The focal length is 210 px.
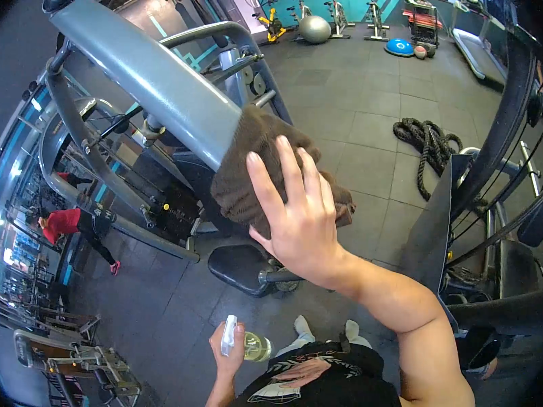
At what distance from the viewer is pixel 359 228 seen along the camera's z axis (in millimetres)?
1462

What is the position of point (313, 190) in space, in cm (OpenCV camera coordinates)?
(4.6, -1.4, 22.8)

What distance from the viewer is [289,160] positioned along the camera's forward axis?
22.1 centimetres

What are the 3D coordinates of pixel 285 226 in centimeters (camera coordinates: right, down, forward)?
(1.5, 2.4, 21.5)

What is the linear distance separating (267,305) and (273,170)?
1374 millimetres

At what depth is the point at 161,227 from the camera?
61.19 inches

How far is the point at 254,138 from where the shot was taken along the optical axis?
0.22m

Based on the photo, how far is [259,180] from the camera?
0.21 metres

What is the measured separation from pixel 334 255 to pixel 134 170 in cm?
162.3

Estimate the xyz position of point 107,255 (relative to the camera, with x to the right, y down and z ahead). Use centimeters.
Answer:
(-211.0, 68.4, 203.2)

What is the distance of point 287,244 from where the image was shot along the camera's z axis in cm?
22.2

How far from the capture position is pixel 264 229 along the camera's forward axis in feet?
0.77

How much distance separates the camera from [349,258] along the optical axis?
9.61 inches

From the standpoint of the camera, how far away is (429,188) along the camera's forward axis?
1.29m
